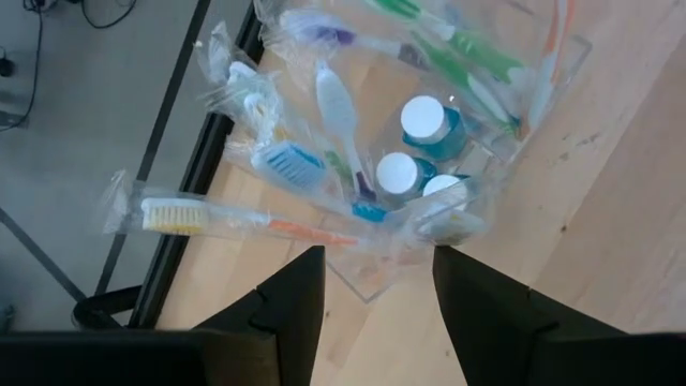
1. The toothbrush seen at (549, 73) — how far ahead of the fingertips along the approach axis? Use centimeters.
16.0 cm
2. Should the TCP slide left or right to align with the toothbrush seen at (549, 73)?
Right
